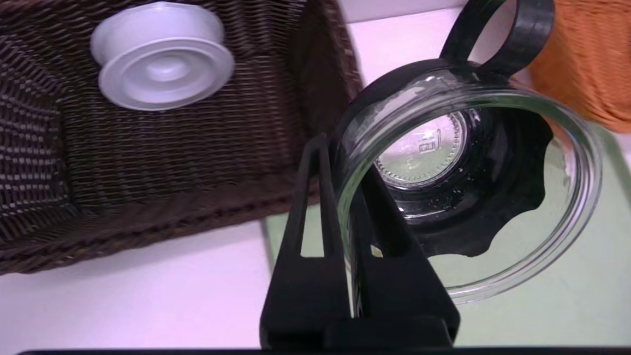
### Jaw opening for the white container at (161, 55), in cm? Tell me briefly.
Measured across, the white container at (161, 55) comes to 9.2 centimeters.

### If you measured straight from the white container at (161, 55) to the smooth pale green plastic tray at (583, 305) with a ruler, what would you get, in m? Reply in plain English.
Straight-line distance, the white container at (161, 55) to the smooth pale green plastic tray at (583, 305): 0.446 meters.

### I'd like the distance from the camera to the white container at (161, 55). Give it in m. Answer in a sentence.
Measured from the camera, the white container at (161, 55) is 0.262 meters away.

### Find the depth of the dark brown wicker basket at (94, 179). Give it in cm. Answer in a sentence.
In this image, the depth of the dark brown wicker basket at (94, 179) is roughly 32.5 centimeters.

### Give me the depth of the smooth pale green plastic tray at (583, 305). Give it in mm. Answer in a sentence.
The smooth pale green plastic tray at (583, 305) appears at a camera distance of 340 millimeters.

